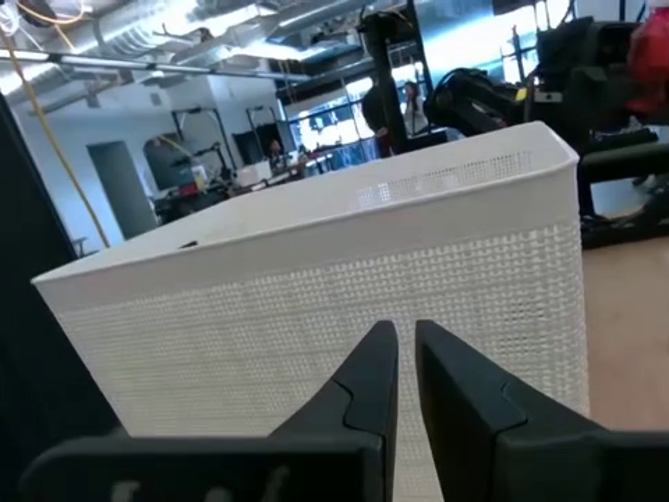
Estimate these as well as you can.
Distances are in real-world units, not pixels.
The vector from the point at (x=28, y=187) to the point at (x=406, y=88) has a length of 6.4 ft.
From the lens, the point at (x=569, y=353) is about 0.7 ft away.
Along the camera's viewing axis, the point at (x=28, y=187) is 7.4 ft out.
